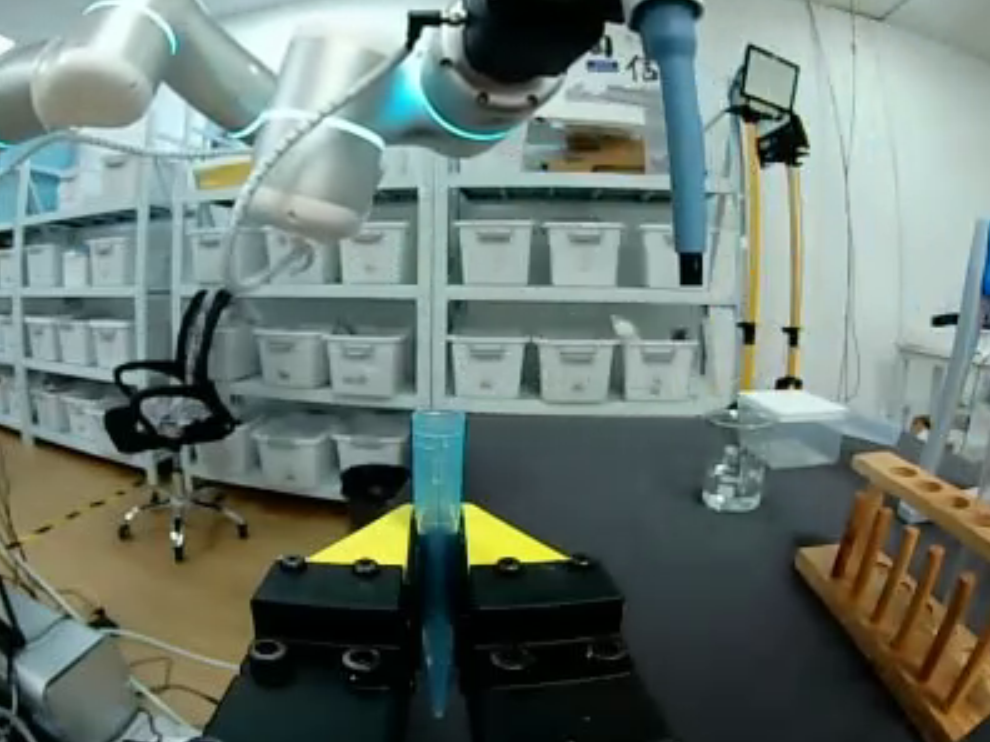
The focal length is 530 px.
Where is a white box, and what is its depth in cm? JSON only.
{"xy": [583, 246], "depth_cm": 183.9}
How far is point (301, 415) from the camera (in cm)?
234.0
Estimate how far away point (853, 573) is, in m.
0.23
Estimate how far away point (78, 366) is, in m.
2.31
